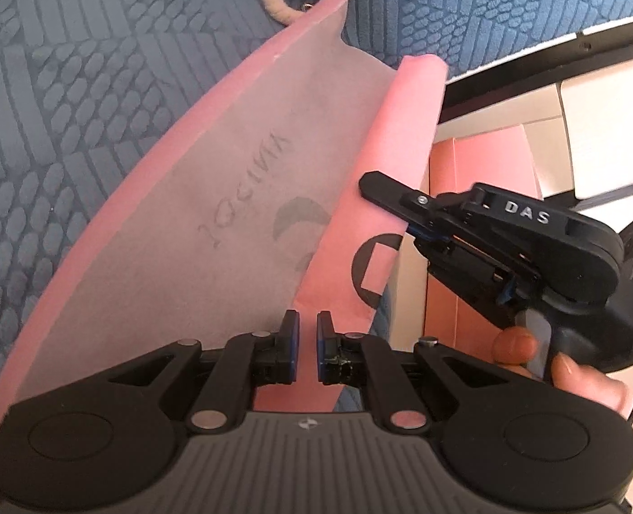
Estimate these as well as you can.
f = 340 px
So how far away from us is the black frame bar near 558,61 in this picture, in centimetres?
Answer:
24.0 centimetres
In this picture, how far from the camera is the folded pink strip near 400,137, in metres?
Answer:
0.202 metres
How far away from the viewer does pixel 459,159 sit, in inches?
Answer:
14.4 inches
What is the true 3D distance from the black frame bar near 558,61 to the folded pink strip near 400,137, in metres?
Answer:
0.237 metres
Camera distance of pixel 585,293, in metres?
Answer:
0.116 metres
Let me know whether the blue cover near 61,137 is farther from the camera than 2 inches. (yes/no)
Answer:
yes
